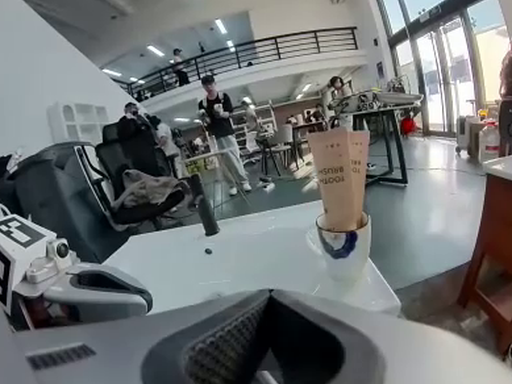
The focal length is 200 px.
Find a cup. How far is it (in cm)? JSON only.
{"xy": [344, 247], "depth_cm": 24.6}
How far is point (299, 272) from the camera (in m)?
0.34
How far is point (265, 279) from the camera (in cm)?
33.9
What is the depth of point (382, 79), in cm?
466.2
